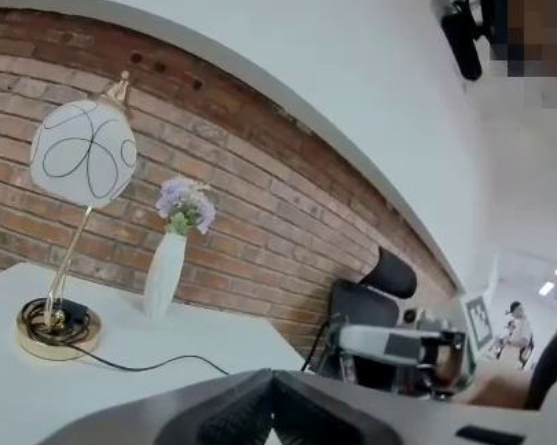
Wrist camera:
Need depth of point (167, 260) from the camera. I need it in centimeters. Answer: Roughly 43.0 centimeters
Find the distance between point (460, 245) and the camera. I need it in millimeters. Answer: Roughly 1432 millimeters
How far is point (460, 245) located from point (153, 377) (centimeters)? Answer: Roughly 210.1 centimeters
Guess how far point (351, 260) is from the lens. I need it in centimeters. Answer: Roughly 93.2 centimeters
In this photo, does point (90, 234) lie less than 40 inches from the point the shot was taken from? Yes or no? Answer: Yes
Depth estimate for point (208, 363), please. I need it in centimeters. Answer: Roughly 33.8 centimeters
